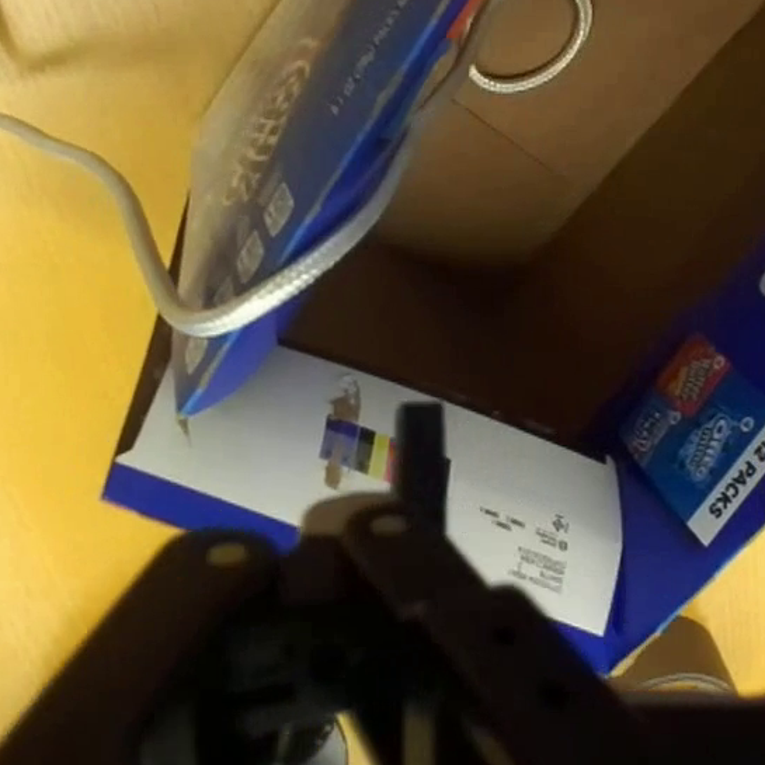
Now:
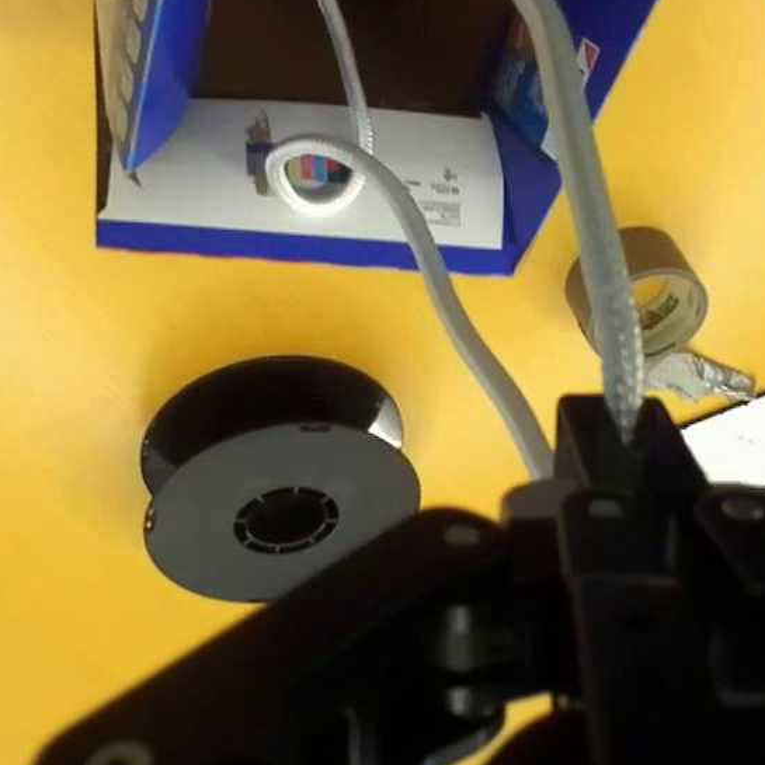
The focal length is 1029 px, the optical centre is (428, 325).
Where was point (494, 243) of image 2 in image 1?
[596, 627]
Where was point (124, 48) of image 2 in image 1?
[231, 260]
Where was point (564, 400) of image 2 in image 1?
moved
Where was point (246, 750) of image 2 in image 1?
on the gripper
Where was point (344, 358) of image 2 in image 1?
hidden
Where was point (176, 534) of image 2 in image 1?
out of view
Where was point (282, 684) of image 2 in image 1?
on the gripper
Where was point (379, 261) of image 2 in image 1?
hidden
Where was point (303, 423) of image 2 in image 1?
hidden
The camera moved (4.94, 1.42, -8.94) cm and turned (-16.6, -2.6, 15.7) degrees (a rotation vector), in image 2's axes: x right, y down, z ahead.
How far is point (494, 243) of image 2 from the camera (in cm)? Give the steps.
Match in image 1: (596, 627)
Lens distortion: small
Corrected for the turn = (596, 627) rotated by (16.6, 2.6, -15.7) degrees = (671, 265)
Disparity in x = 671 - 494 = 177 px
Pixels from centre = 671 - 428 = 243 px
Depth = (focal length × move right - pixels from centre × move ahead) / disparity = (1029 × 4.94 - 243 × (-8.94)) / 177 = (5083.26 - (-2172.42)) / 177 = 7255.68 / 177 = 41.0 cm
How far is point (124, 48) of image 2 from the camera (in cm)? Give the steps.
Match in image 1: (231, 260)
Lens distortion: small
Corrected for the turn = (231, 260) rotated by (16.6, 2.6, -15.7) degrees = (217, 6)
Disparity in x = 217 - 124 = 93 px
Pixels from centre = 217 - 428 = -211 px
Depth = (focal length × move right - pixels from centre × move ahead) / disparity = (1029 × 4.94 - (-211) × (-8.94)) / 93 = (5083.26 - 1886.34) / 93 = 3196.92 / 93 = 34.4 cm
